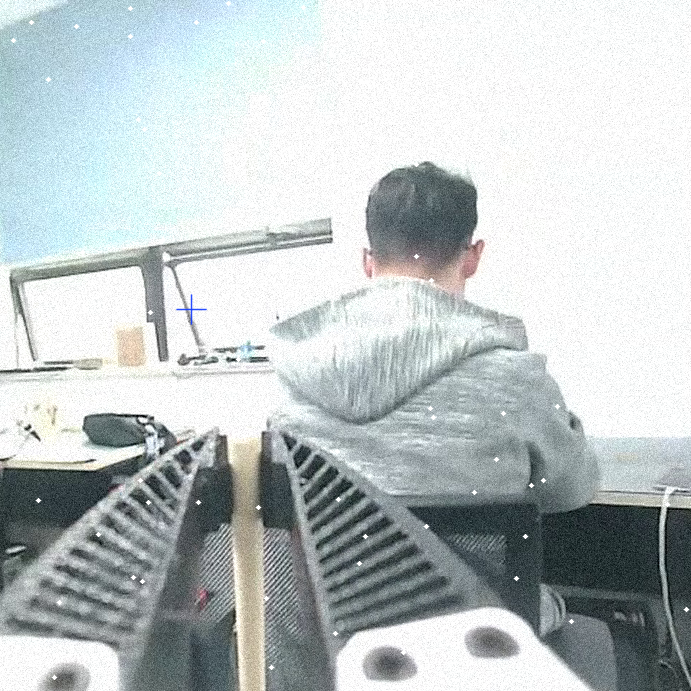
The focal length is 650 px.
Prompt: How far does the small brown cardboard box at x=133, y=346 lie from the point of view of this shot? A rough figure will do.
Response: 2.6 m

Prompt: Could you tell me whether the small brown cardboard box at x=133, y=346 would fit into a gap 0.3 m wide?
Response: yes

